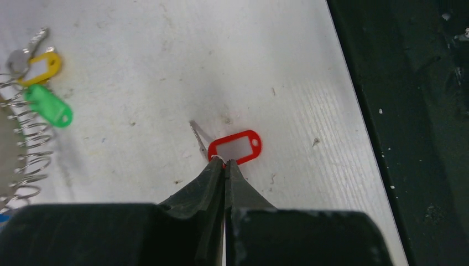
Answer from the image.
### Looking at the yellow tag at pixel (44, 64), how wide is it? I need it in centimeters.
2.3

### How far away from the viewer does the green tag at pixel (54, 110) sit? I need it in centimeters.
20.9

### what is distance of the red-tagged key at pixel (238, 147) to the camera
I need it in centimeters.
19.1

